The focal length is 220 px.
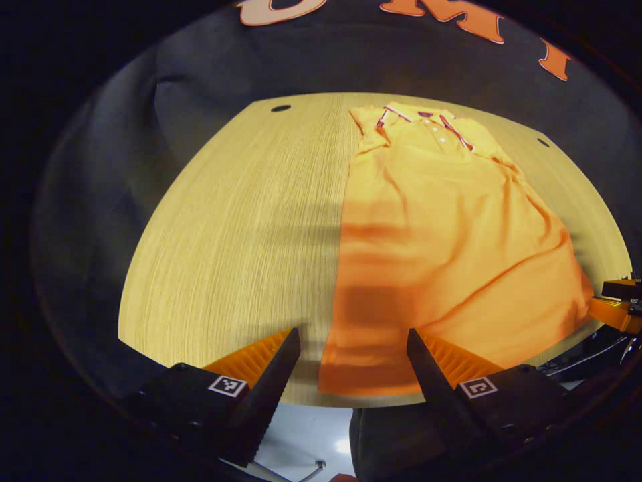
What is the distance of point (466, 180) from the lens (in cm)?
24.8

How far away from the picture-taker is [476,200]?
0.22 metres

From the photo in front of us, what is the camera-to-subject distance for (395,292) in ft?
0.59

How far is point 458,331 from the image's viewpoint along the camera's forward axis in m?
0.15

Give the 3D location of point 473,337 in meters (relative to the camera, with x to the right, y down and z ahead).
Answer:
(0.135, 0.102, 0.140)

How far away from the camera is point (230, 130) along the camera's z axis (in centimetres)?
44.5

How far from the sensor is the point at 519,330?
12.8 cm

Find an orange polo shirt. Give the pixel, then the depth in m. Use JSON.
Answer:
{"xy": [441, 241], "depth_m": 0.202}

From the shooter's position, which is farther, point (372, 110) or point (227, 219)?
point (372, 110)

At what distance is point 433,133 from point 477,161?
4.62 inches

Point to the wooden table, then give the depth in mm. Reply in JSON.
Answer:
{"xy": [239, 227], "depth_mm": 253}

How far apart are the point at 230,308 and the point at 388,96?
730 mm

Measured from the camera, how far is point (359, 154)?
1.000ft

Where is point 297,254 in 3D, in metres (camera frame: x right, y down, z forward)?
(-0.024, 0.016, 0.221)

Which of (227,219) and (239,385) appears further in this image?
(227,219)

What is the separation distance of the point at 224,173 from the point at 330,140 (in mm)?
195

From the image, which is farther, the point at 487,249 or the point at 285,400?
the point at 487,249

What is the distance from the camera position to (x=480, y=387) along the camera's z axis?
4.7 cm

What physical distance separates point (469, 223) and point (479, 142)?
0.27 metres
